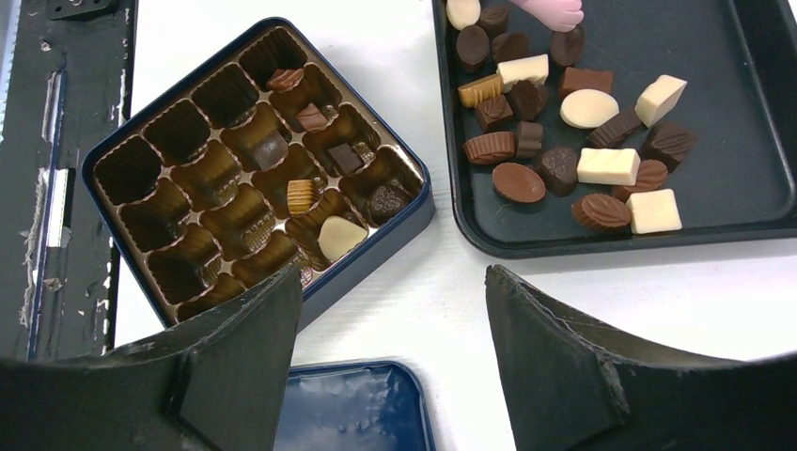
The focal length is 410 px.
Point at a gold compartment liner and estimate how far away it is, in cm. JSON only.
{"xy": [162, 164], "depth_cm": 29.0}
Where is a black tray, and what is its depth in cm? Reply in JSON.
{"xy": [721, 42], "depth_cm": 30.2}
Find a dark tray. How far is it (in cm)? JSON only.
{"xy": [352, 404], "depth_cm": 26.8}
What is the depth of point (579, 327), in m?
0.087
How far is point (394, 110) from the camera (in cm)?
32.4
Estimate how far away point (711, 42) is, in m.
0.303
